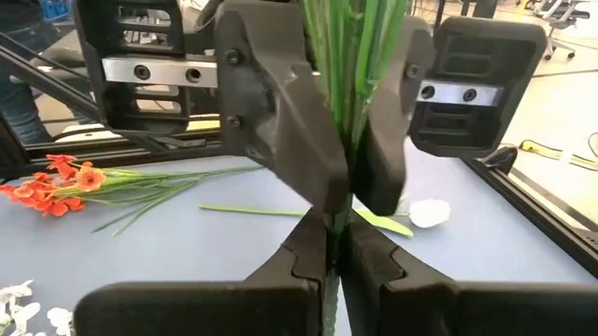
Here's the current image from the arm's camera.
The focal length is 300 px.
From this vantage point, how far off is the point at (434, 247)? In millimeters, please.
367
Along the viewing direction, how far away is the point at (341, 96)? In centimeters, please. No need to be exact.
8
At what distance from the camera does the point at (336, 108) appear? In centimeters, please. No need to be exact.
9
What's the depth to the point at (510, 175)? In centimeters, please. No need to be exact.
48
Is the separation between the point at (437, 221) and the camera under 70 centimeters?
Yes
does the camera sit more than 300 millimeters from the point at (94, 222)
Yes
